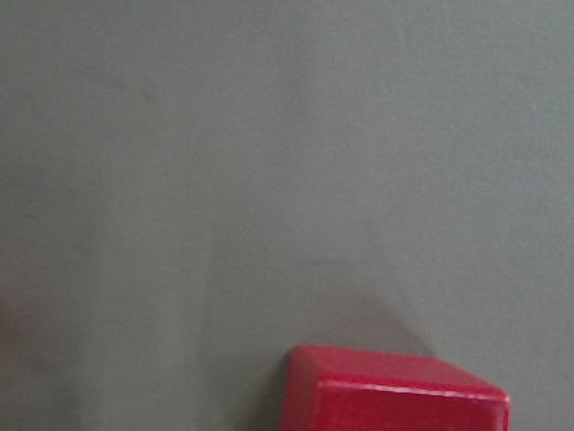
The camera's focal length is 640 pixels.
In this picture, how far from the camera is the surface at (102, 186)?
194 mm
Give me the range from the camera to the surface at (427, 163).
207 mm
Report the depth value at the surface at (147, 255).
194 mm
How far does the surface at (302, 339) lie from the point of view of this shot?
199 mm
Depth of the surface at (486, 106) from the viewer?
210 mm
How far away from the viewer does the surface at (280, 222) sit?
200 mm
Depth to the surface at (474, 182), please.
208 mm
